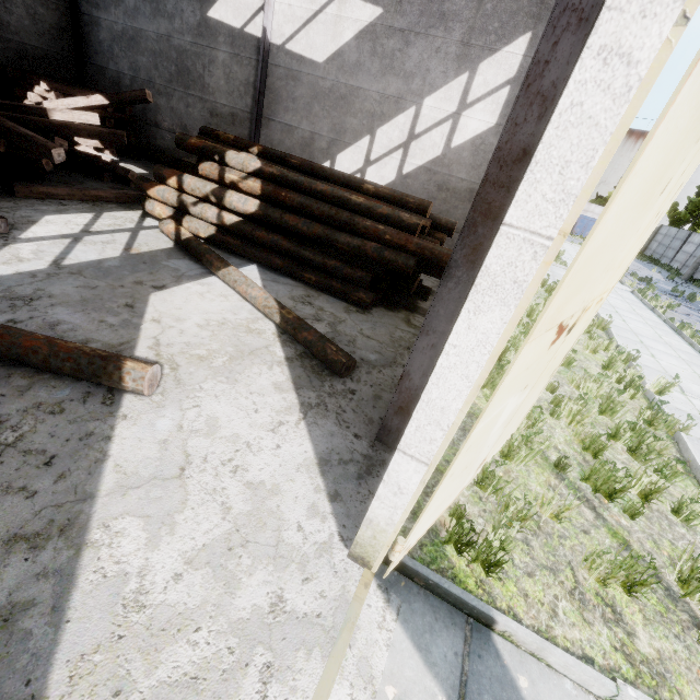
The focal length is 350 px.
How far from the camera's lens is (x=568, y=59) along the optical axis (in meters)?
2.07

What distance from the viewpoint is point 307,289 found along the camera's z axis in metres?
6.79

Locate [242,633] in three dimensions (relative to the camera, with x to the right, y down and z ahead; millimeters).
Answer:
(-647, 1704, 2102)

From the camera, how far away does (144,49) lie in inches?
458

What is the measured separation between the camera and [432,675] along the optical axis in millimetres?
2256

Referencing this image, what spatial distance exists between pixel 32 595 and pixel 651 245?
2226 inches

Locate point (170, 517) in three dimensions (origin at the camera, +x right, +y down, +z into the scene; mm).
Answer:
(-1313, 1225, 2555)

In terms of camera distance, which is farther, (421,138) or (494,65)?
(421,138)

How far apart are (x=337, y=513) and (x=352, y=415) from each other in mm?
1269

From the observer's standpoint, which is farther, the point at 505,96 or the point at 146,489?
the point at 505,96

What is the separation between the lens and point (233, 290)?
19.4 feet

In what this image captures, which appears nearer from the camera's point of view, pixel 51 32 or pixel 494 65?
pixel 494 65

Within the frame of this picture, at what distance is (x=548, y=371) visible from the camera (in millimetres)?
3168

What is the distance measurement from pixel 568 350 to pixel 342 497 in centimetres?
265

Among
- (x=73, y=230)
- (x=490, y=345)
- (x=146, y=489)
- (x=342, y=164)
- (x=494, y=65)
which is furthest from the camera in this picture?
(x=342, y=164)

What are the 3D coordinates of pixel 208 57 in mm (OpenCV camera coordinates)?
(-4404, -9097, 10883)

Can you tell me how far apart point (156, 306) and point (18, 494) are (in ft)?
9.72

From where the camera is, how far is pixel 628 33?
107cm

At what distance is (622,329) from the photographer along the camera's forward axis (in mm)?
10773

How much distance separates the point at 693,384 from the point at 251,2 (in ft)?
49.9

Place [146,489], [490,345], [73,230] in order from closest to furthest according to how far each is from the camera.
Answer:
[490,345] < [146,489] < [73,230]

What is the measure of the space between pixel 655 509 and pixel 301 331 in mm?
4867

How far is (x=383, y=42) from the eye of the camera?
8945 mm
